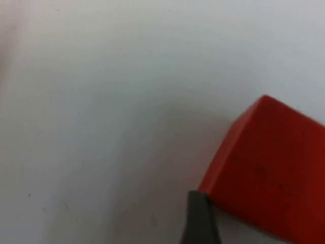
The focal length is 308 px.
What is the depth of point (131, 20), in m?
0.184
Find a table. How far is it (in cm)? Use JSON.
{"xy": [101, 102], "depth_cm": 17.3}
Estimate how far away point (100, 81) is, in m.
0.176
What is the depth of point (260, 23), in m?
0.183
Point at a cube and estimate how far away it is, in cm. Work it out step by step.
Location: (269, 162)
Edges: (255, 226), (311, 119)
Size in the image = sqrt((311 - 255)**2 + (226 - 119)**2) = 121 px
Physical size ~ 4.7 cm
Distance from the camera = focal length * physical size / size in the image = 308 * 4.7 / 121 = 12.0 cm
